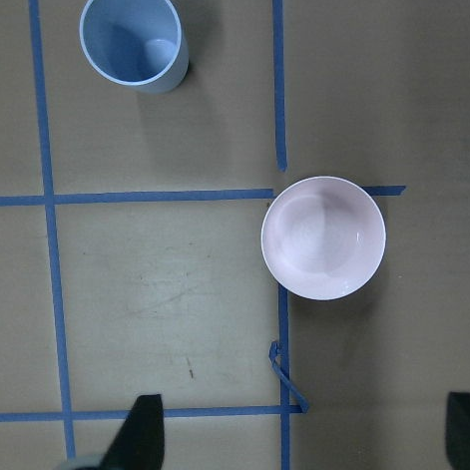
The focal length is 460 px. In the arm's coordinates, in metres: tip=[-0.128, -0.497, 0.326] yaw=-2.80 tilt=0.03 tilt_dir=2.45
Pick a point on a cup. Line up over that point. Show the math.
Cup: at (132, 36)
Going straight down, the gripper lands at: (278, 247)
Offset right in the image: about -0.139 m
Offset up in the image: about 0.206 m
Image right, in the arm's axes = (cos(yaw), sin(yaw)) = (cos(-2.80), sin(-2.80)) = (-0.942, -0.335)
Image up, in the arm's axes = (-sin(yaw), cos(yaw)) = (0.335, -0.942)
Move = offset right * image right + offset up * image up = -0.139 * (-0.942, -0.335) + 0.206 * (0.335, -0.942) = (0.200, -0.147) m
Target = tip + move = (-0.128, -0.497) + (0.200, -0.147) = (0.072, -0.644) m
Length of the move = sqrt(0.200^2 + (-0.147)^2) = 0.248 m
Lined up before moving (within 0.02 m)? 0.248 >= 0.02, so no
